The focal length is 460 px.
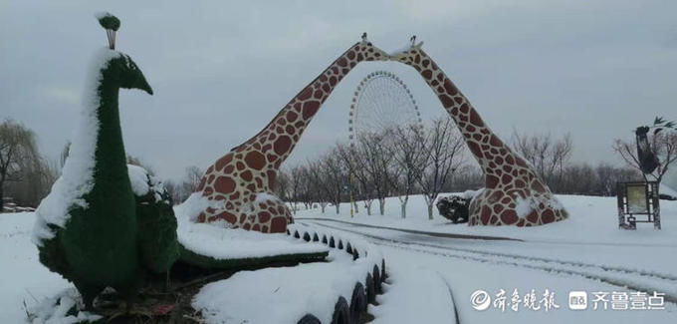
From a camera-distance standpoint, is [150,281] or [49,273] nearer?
[150,281]

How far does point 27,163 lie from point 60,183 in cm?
2752

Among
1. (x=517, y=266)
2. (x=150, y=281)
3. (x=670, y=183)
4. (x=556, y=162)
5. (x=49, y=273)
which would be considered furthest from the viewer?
(x=556, y=162)

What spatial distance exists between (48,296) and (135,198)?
58.4 inches

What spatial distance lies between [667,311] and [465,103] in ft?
34.2

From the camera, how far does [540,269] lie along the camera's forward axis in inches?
297

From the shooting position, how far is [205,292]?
4.37m

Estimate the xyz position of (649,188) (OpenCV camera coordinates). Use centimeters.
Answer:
(898, 78, 1336)

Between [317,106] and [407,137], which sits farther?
[407,137]

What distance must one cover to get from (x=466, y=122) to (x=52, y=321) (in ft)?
42.2

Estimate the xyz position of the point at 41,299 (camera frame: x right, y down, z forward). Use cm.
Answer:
(-283, 131, 441)

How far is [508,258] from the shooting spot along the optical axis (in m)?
8.86

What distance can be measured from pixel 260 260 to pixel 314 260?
4.56 ft

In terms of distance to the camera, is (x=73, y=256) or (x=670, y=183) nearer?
(x=73, y=256)

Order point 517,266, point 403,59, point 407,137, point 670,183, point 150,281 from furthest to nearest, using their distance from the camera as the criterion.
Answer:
point 407,137 > point 670,183 > point 403,59 > point 517,266 > point 150,281

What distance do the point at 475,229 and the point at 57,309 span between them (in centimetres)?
1186

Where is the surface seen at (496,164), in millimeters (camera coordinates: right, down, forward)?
(4737, 90, 13898)

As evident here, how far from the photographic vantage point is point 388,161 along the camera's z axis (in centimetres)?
3086

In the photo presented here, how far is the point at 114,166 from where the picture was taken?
3.75 meters

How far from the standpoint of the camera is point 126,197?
373 cm

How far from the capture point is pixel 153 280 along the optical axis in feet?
14.1

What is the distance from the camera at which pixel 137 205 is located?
3994 millimetres

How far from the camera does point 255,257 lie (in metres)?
5.53
